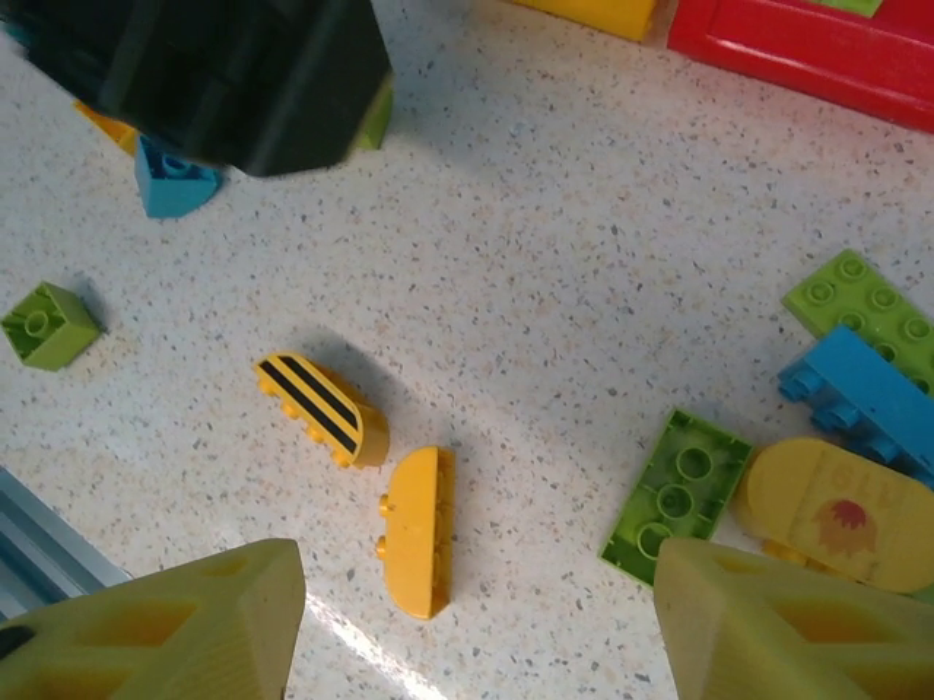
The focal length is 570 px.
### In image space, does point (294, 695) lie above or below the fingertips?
below

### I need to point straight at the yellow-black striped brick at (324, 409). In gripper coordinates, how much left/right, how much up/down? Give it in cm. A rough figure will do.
6 centimetres to the left, 5 centimetres down

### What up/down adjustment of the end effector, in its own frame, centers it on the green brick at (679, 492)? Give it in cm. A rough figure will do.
7 centimetres down

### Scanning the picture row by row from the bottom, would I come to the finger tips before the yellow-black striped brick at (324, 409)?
yes

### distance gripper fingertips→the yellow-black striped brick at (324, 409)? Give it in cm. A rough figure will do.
15 centimetres

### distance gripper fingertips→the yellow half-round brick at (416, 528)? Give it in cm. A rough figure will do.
13 centimetres

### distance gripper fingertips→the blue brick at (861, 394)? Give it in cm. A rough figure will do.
17 centimetres

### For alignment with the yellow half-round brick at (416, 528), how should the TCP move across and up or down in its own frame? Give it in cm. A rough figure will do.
2 centimetres to the left, 8 centimetres down

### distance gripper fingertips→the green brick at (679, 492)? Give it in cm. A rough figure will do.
14 centimetres

